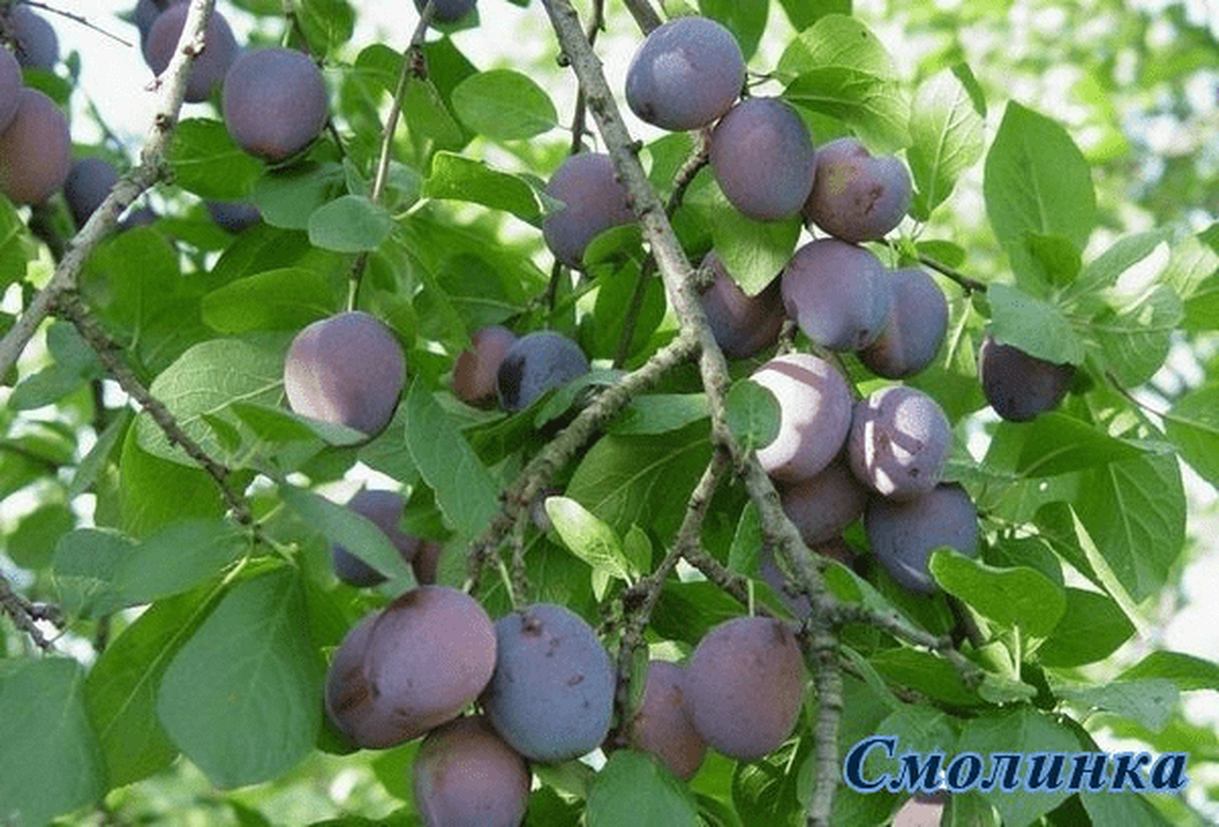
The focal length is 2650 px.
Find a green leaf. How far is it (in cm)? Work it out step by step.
Location: (246, 685)
Edges: (218, 785), (279, 569)
Size in the image = √((279 - 218)² + (785 - 569)²) = 224 px
Real size ≈ 5.6 cm
Depth = focal length · real size / size in the image = 2650 · 5.6 / 224 = 66.2 cm
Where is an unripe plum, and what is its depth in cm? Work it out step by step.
Location: (549, 683)
Edges: (539, 604), (561, 760)
Size in the image = √((561 - 539)² + (760 - 604)²) = 158 px
Real size ≈ 4.0 cm
Depth = focal length · real size / size in the image = 2650 · 4.0 / 158 = 67.1 cm
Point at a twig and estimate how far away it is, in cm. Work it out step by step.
Location: (149, 401)
Edges: (59, 295), (252, 523)
Size in the image = √((252 - 59)² + (523 - 295)²) = 299 px
Real size ≈ 8.2 cm
Depth = focal length · real size / size in the image = 2650 · 8.2 / 299 = 72.7 cm
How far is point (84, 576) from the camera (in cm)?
70.3
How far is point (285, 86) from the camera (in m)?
0.881
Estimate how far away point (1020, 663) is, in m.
0.733
